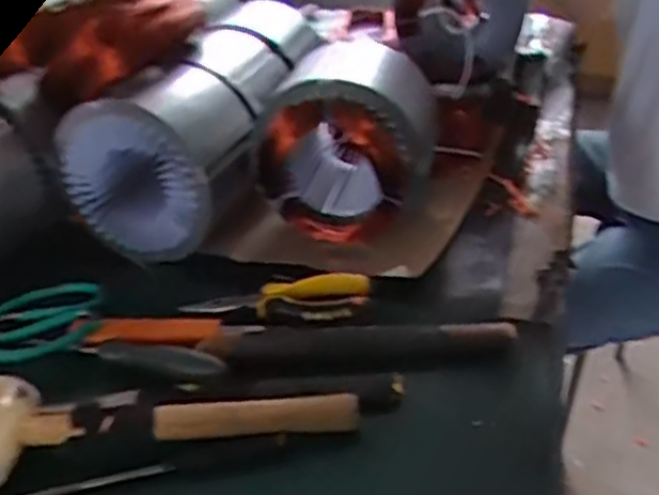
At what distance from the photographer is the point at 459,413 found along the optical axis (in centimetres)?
50.7

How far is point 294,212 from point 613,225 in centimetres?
82.7

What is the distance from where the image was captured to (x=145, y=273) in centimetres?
68.2

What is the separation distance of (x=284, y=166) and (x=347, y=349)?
0.199m

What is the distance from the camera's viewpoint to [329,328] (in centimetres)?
54.2

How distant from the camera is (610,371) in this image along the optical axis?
1.674 m

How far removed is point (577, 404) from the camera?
171.1 centimetres

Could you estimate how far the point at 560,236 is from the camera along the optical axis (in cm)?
69.0

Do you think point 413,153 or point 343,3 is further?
point 343,3

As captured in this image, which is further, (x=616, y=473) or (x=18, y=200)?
(x=616, y=473)

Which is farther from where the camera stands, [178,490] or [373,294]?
[373,294]

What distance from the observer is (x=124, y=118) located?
1.998 ft

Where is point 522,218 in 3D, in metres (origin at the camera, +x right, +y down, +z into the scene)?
(0.193, -0.029, 0.714)

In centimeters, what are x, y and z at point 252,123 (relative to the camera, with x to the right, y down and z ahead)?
(-7.4, -11.9, 68.8)

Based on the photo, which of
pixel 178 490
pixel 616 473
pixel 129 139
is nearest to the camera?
pixel 178 490

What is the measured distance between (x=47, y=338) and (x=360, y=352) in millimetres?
257

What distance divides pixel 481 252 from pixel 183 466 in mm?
326

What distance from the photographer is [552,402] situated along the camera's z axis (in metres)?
0.532

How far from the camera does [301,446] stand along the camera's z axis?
465 mm

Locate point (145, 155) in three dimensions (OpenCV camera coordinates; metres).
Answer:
(-0.159, -0.079, 0.618)

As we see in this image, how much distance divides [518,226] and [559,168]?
0.482 feet

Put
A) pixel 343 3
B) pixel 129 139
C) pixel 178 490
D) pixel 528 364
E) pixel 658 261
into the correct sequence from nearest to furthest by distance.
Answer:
1. pixel 178 490
2. pixel 528 364
3. pixel 129 139
4. pixel 658 261
5. pixel 343 3

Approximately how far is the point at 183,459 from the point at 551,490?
0.855 feet
